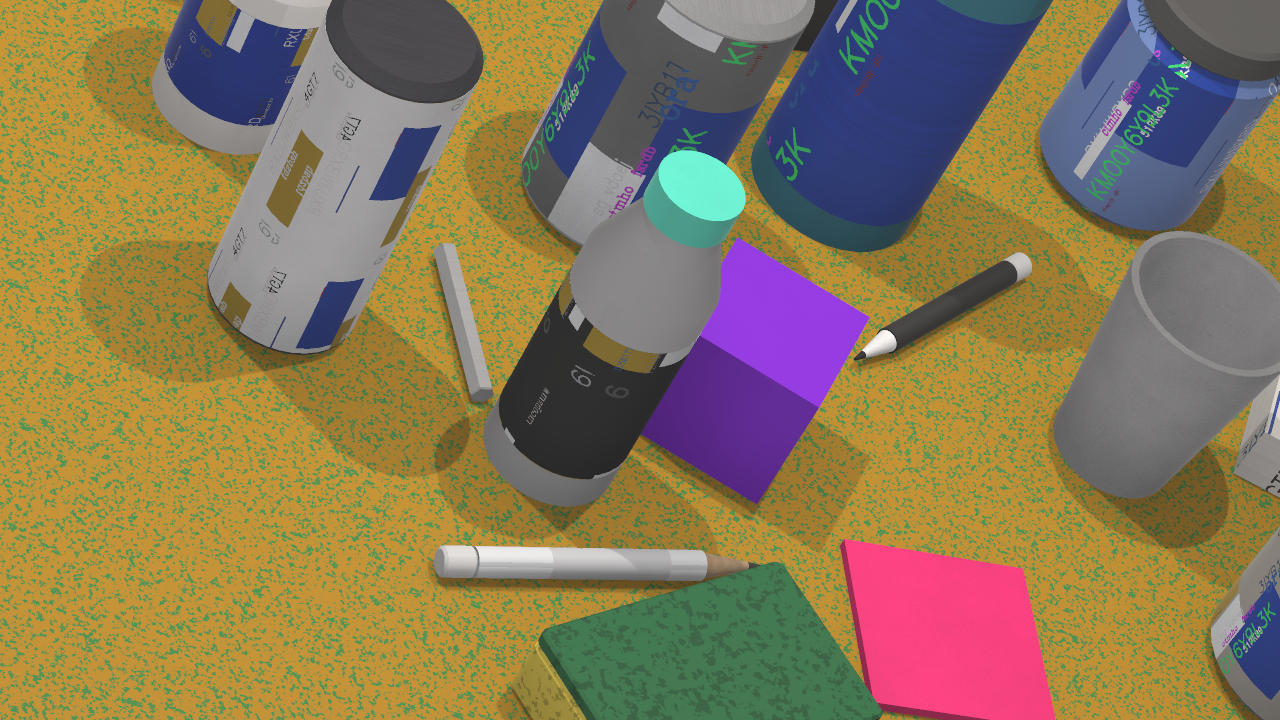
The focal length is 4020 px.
**Question:** At what distance from the camera does the spot at pixel (1060, 66) appear? (in m)
**Answer:** 1.62

**Question:** Find the distance between the spot at pixel (1261, 649) and the camera. (in m)
**Answer:** 1.40

**Question:** how far is it the pen at (582, 563) to the spot at pixel (933, 361)
(in m)
**Answer:** 0.20

